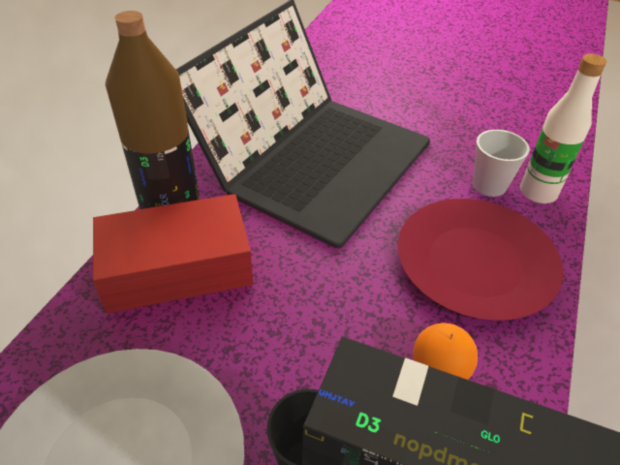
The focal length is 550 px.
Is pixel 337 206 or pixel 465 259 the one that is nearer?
pixel 465 259

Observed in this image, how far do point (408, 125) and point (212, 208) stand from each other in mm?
441

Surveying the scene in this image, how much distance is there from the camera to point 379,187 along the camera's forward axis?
0.874m

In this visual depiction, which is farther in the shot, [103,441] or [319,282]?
[319,282]

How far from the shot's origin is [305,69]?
0.986m

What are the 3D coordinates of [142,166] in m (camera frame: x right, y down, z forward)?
(-0.215, -0.085, 0.709)

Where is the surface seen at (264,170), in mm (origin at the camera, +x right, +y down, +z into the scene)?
(-73, -101, 896)

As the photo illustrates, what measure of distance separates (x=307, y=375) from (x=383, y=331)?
0.375 feet

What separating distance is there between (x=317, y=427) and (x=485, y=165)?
2.173ft

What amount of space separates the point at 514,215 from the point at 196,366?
0.510m

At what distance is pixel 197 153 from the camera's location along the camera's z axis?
37.15 inches

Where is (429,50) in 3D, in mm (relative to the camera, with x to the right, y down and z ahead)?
(263, -399, 1211)

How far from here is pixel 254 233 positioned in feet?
2.670

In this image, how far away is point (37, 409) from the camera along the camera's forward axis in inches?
23.77

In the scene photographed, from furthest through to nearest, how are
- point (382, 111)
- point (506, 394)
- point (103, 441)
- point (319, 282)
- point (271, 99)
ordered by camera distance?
point (382, 111), point (271, 99), point (319, 282), point (103, 441), point (506, 394)

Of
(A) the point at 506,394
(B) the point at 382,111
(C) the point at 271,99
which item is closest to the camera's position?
(A) the point at 506,394

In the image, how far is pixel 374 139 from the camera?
960 mm

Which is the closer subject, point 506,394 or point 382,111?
point 506,394

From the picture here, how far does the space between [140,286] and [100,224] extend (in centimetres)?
10.7

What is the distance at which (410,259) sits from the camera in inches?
30.13

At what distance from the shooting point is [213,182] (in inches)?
35.12

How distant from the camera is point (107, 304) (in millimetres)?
697

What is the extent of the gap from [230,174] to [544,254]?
0.480 metres
